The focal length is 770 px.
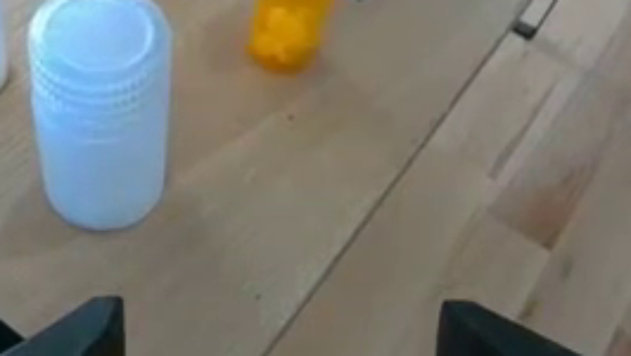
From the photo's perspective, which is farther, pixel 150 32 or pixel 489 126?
pixel 489 126

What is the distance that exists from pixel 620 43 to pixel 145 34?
437 mm

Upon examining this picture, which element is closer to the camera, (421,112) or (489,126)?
(421,112)

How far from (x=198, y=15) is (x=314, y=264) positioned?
0.328 feet

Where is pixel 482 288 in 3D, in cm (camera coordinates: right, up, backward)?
(8.3, -5.6, -40.0)

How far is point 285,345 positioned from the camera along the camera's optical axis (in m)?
0.358

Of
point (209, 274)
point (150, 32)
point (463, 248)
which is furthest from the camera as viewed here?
point (463, 248)

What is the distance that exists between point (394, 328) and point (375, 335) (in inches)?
0.41

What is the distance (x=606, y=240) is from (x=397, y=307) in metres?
0.130

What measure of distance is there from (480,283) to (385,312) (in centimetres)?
5.5

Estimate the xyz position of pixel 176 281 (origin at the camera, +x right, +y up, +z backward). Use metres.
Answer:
(-0.037, -0.027, -0.201)

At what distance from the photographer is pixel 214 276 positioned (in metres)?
0.205

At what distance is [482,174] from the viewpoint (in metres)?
0.442

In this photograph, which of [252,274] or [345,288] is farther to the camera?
[345,288]

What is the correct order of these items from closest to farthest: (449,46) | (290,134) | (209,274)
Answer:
(209,274)
(290,134)
(449,46)

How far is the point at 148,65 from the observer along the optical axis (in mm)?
166

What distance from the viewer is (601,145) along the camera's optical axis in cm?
47.3

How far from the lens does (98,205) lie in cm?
19.6

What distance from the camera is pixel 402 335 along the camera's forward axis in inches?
14.79

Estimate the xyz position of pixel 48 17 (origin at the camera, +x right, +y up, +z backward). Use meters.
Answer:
(-0.059, 0.035, -0.164)

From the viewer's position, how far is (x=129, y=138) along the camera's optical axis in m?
0.179

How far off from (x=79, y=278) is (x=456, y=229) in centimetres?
25.9

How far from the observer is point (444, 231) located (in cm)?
41.4
